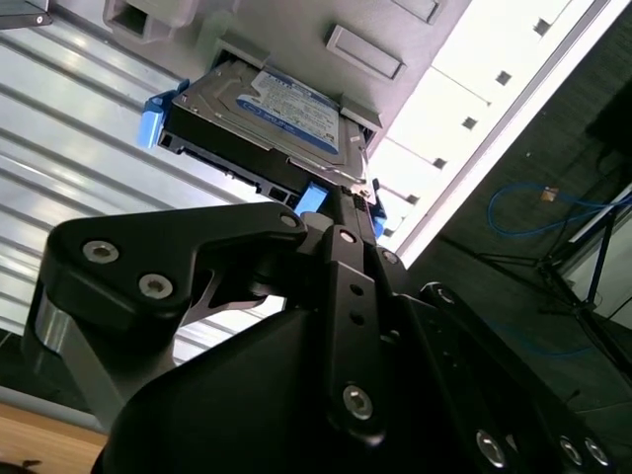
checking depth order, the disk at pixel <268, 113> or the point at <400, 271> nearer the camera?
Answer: the point at <400, 271>
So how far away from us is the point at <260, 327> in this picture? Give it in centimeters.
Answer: around 8.1cm
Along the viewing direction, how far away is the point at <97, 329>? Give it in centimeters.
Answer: around 7.1cm
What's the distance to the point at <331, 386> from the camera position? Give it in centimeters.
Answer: around 6.5cm
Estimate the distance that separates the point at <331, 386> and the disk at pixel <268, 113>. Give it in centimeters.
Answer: around 16.6cm
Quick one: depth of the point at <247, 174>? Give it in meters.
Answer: around 0.179m
